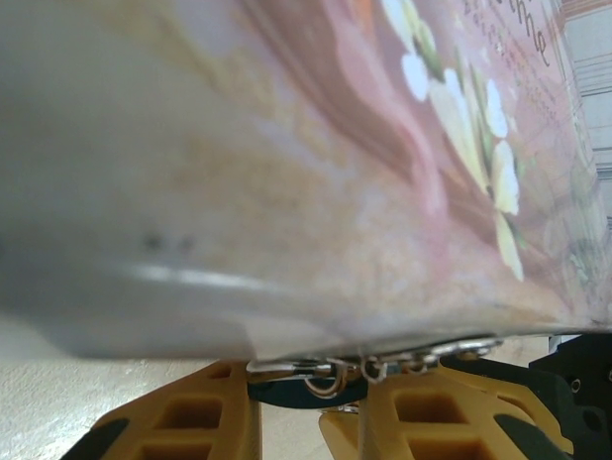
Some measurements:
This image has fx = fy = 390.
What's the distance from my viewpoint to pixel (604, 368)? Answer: Around 13.0 centimetres.
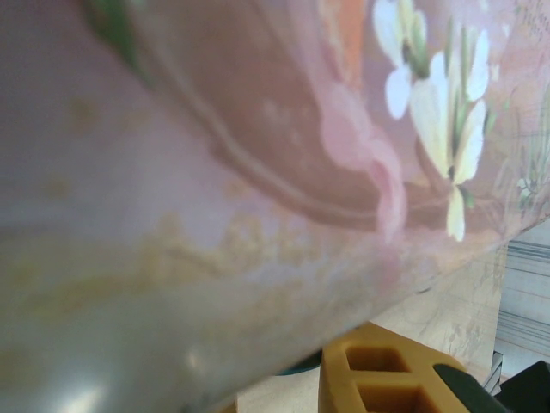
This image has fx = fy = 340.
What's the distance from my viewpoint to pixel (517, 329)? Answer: Around 52.3 centimetres.
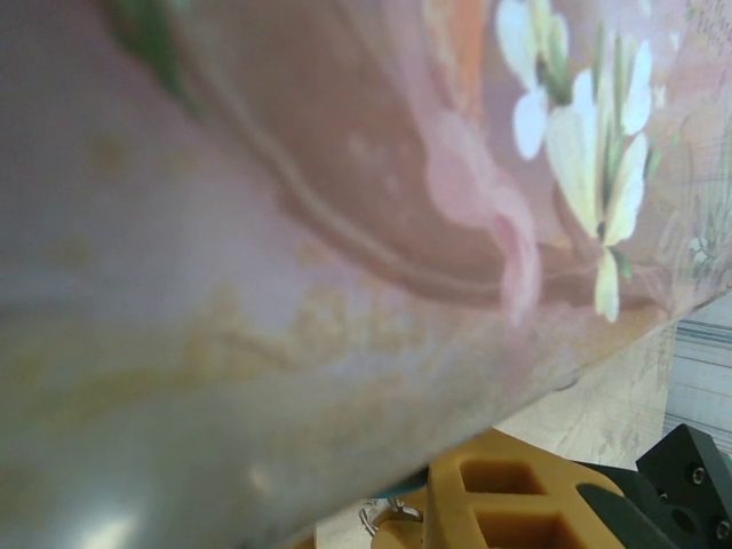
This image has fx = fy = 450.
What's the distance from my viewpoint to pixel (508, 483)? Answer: Around 7.2 centimetres.
